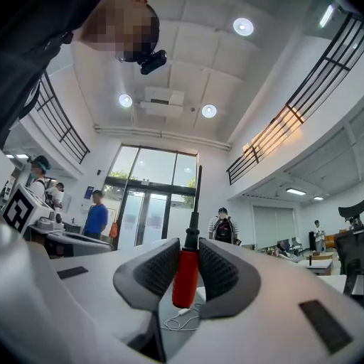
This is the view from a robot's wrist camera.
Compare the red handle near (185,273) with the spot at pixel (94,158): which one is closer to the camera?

That's the red handle near (185,273).

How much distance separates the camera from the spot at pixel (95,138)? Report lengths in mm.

Roughly 4134 mm.

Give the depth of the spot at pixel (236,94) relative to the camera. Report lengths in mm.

It's roughly 3354 mm from the lens.

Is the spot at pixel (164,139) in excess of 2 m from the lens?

Yes.

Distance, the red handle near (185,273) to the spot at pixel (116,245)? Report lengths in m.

Around 4.089 m.

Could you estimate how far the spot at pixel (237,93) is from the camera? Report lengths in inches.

It's about 129.7 in away.

